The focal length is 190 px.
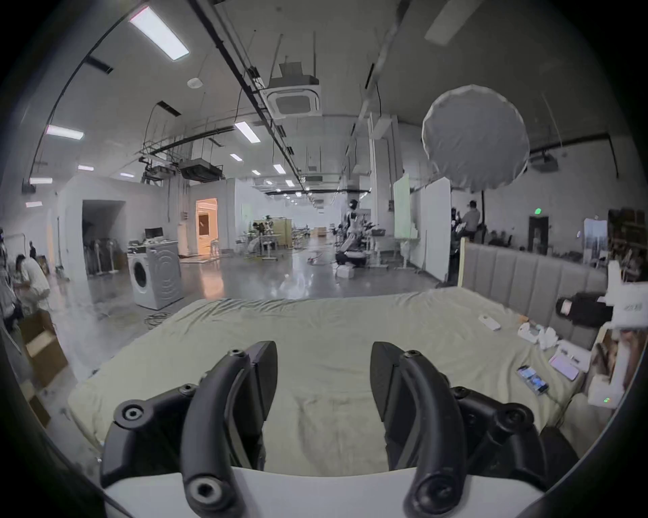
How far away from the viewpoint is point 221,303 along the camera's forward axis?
1.076 meters

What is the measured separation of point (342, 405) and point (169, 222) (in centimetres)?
809.1

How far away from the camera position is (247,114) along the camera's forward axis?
4276mm

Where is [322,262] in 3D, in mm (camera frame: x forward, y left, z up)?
(4987, 46, -80)

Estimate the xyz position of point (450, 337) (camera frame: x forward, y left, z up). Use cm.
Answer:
(65.0, -52.7, -32.6)

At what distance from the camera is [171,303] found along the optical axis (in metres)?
2.028

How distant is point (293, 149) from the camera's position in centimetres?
770.8

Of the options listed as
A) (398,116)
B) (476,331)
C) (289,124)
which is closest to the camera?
(476,331)

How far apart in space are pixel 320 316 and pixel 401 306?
0.466m

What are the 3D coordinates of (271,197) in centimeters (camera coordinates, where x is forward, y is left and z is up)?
(745.0, 215.0, 254.9)

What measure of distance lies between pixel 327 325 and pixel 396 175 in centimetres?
630.3

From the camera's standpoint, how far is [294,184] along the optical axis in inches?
299.52

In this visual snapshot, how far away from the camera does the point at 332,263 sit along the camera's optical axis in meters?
4.825

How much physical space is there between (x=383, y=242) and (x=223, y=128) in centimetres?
569.6

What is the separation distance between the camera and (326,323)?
0.864 m

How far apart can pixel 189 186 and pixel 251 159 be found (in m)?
2.853

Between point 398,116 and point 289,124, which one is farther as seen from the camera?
point 289,124

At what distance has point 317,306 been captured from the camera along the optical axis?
107.1 cm

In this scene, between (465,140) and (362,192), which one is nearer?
(465,140)

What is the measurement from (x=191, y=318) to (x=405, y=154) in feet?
24.377

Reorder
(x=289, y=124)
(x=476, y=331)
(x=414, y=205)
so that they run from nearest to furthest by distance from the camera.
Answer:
(x=476, y=331), (x=414, y=205), (x=289, y=124)

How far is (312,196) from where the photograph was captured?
7535 mm

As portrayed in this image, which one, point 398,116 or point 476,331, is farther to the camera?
point 398,116
